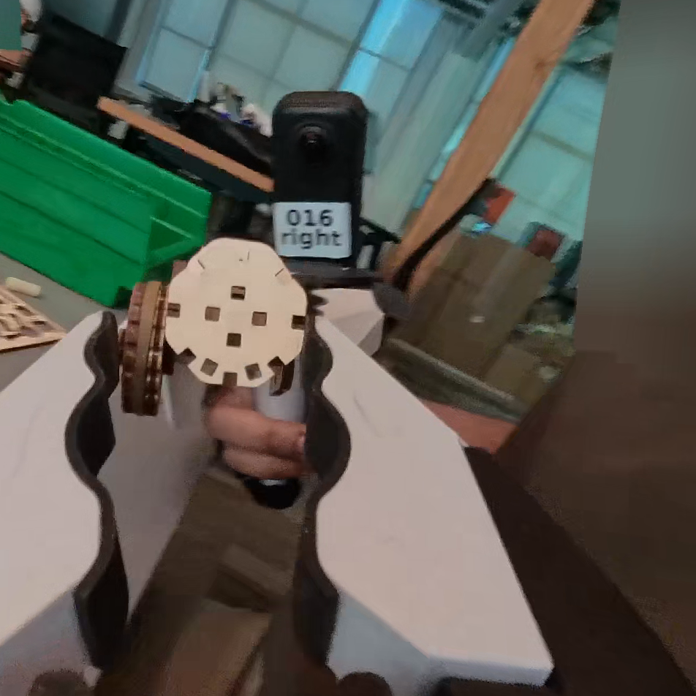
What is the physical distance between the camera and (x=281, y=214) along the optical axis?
0.311 m

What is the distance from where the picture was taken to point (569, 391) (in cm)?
26.1

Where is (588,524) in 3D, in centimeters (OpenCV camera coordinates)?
(7.1, 5.5, 20.1)

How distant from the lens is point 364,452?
0.093 meters

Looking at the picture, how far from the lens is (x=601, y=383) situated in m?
0.244

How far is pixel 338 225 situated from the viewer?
31.0 cm

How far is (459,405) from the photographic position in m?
4.047

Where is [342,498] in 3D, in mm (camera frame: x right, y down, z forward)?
(-2, 21, 84)

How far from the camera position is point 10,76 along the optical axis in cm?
292.0

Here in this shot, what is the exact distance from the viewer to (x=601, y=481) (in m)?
0.210

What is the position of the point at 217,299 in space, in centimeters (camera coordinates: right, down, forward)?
(-3.1, -1.1, 13.4)

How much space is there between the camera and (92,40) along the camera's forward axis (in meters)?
2.844
